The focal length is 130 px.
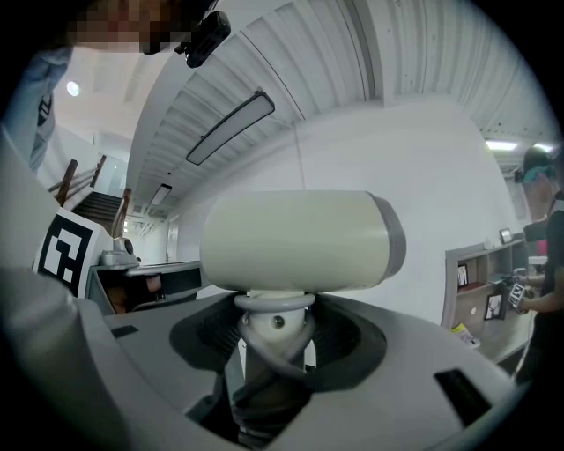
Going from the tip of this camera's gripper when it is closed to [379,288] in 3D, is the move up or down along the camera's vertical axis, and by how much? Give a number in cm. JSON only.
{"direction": "down", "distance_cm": 37.6}

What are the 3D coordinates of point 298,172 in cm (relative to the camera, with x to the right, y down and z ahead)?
(16.3, -52.0, 124.6)

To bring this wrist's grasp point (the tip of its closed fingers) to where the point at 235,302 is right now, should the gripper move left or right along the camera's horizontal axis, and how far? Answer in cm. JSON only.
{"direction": "left", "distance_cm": 2.0}

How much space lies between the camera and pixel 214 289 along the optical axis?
5.227 feet

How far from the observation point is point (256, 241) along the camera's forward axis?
0.208 feet

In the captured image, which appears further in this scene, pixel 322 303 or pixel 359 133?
pixel 359 133

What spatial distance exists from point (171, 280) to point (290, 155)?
4.866ft

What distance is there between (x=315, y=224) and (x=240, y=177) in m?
1.863

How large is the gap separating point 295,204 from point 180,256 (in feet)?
10.845

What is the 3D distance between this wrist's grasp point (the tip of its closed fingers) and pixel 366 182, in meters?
1.109

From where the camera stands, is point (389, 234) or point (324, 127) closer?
point (389, 234)

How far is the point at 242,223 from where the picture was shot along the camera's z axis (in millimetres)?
66

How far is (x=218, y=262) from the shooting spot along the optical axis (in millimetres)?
65

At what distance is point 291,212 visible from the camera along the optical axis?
0.219ft

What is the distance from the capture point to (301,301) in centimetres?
6.6

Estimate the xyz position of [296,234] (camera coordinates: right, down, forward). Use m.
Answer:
(0.007, 0.005, 0.063)

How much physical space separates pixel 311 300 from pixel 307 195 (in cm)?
6.0

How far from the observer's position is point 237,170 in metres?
1.775

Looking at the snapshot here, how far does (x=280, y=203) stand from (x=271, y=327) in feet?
0.230

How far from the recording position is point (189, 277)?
0.113 m

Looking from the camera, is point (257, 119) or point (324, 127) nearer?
point (257, 119)

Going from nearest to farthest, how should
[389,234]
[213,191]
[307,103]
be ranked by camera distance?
1. [389,234]
2. [307,103]
3. [213,191]

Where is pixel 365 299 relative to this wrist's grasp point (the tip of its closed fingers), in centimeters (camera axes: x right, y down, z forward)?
(58.7, 46.0, 66.0)

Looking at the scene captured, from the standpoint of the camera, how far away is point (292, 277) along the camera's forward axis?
0.065m

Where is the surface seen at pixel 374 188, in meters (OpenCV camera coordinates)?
(0.706, -0.282, 0.869)

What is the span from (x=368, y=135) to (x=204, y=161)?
7.289 feet

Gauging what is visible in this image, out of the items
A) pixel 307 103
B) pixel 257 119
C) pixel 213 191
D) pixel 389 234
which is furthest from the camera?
pixel 213 191
